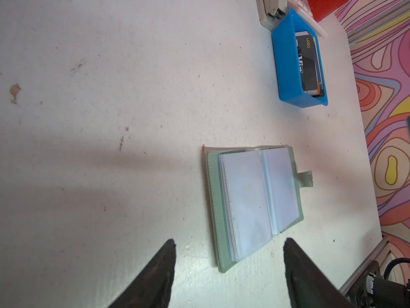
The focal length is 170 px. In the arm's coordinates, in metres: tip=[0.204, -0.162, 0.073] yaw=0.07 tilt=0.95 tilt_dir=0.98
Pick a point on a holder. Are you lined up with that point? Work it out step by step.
Holder: at (254, 203)
Going straight down, the gripper lands at: (178, 233)
Error right in the image ≈ 0.080 m
Error up in the image ≈ 0.020 m
Image right, in the arm's axes = (cos(yaw), sin(yaw)) = (cos(0.07), sin(0.07)) = (0.998, 0.070)
Image up, in the arm's axes = (-sin(yaw), cos(yaw)) = (-0.070, 0.998)
Move = error right × image right + error up × image up = 0.080 × (0.998, 0.070) + 0.020 × (-0.070, 0.998) = (0.078, 0.026) m
New position = tip + move = (0.204, -0.162) + (0.078, 0.026) = (0.282, -0.136) m
Length of the move = √(0.078² + 0.026²) = 0.082 m
Lined up (within 0.02 m)? 0.082 ≥ 0.02, so no
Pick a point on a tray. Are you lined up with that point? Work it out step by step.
Tray: at (286, 67)
Going straight down, the gripper lands at: (178, 233)
Error right in the image ≈ 0.144 m
Error up in the image ≈ 0.202 m
Image right, in the arm's axes = (cos(yaw), sin(yaw)) = (cos(0.07), sin(0.07)) = (0.998, 0.070)
Image up, in the arm's axes = (-sin(yaw), cos(yaw)) = (-0.070, 0.998)
Move = error right × image right + error up × image up = 0.144 × (0.998, 0.070) + 0.202 × (-0.070, 0.998) = (0.130, 0.212) m
New position = tip + move = (0.204, -0.162) + (0.130, 0.212) = (0.334, 0.050) m
Length of the move = √(0.130² + 0.212²) = 0.249 m
Lined up (within 0.02 m)? 0.249 ≥ 0.02, so no
